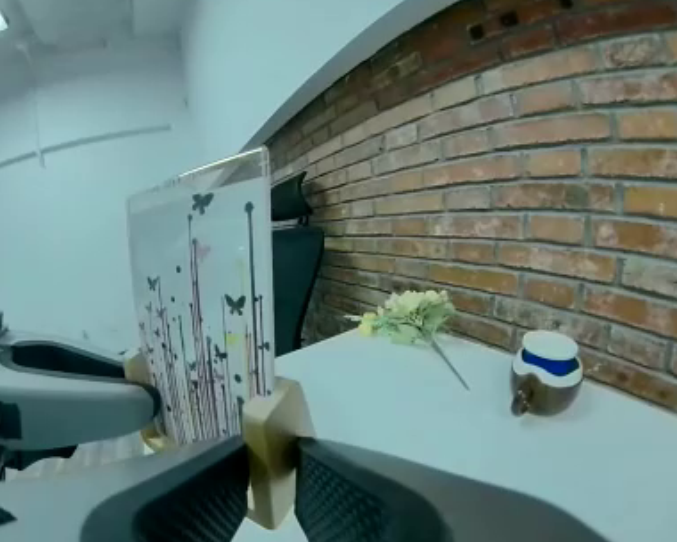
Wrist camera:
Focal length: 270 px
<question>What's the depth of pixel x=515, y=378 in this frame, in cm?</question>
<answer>I'd say 31.9 cm.</answer>
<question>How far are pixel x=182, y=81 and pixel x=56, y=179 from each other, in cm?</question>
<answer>It comes to 149.1 cm.</answer>
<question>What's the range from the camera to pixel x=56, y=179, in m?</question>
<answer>It's 1.523 m away.</answer>
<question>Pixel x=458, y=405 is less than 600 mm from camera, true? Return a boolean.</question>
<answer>True</answer>
